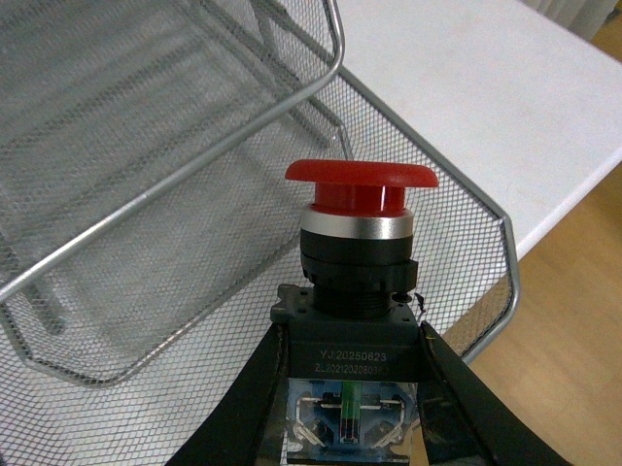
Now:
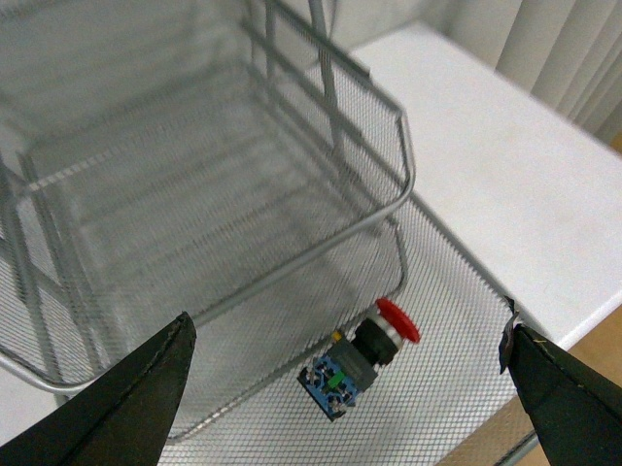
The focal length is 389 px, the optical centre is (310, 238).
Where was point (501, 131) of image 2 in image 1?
[456, 23]
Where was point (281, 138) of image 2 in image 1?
[211, 49]
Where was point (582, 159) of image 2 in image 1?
[544, 47]
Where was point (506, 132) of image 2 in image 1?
[462, 24]
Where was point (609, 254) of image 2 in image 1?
[573, 145]
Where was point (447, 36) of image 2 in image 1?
out of view
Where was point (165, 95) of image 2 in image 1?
[61, 1]
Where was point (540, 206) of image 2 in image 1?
[501, 100]
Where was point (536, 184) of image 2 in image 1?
[496, 78]
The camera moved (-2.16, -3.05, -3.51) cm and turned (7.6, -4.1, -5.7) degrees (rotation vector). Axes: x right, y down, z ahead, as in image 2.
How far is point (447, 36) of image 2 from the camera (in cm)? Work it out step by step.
In image 1: out of view, so can't triangulate
Depth: about 60.6 cm
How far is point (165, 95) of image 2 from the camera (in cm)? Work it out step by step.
In image 1: (61, 1)
Lens distortion: small
Corrected for the turn = (61, 1) rotated by (-7.6, 4.1, 5.7) degrees = (133, 55)
Parallax in y = 55 - 95 = -40 px
Pixels from centre = 55 - 238 = -183 px
Depth = (focal length * move down - pixels from centre * move ahead) / parallax = (389 * (-3.05) - (-183) * (-3.51)) / (-40) = (-1186.45 - 642.33) / (-40) = -1828.78 / (-40) = 45.7 cm
